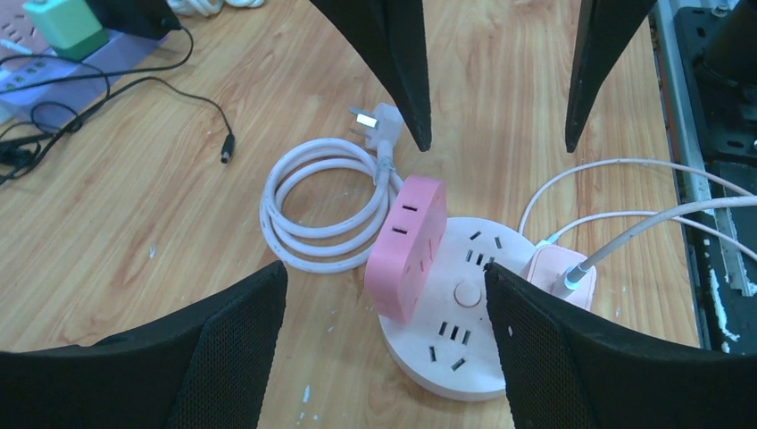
Estimate the distance from the fingertips to the round white socket at pixel (443, 346). 7.4 cm
Estimate the distance from the fingertips to the pink plug at pixel (405, 246). 1.9 cm
